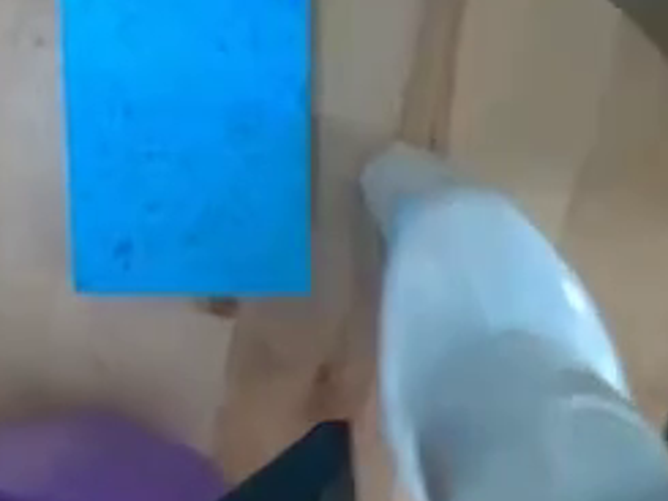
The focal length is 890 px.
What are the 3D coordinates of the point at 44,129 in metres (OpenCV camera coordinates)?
(-0.078, -0.033, 0.257)

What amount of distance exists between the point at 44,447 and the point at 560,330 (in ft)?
0.544

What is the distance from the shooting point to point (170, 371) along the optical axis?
0.881ft

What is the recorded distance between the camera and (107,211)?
0.245 metres

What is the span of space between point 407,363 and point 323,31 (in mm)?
157

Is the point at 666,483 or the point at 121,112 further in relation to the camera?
the point at 121,112

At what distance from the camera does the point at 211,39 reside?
0.240 m

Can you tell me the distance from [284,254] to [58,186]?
67 millimetres

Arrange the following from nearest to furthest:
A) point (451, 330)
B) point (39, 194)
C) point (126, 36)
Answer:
point (451, 330), point (126, 36), point (39, 194)

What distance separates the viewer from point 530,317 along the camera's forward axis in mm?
115

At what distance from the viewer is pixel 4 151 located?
0.846 ft

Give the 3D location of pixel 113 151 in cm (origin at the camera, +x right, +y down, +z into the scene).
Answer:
(-5.7, -2.5, 24.3)

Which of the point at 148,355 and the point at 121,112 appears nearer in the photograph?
the point at 121,112

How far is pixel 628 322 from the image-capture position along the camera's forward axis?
0.271 m

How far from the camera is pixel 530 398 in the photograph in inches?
3.80

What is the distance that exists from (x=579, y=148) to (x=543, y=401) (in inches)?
7.14

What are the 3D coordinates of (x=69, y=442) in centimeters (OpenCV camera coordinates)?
(-6.9, 5.1, 24.1)

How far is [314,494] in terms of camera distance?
8.3 centimetres

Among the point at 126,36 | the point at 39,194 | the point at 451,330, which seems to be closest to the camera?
the point at 451,330

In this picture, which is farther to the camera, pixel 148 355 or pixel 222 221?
pixel 148 355

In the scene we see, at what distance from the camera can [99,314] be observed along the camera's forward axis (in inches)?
10.44

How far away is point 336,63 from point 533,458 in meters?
0.184
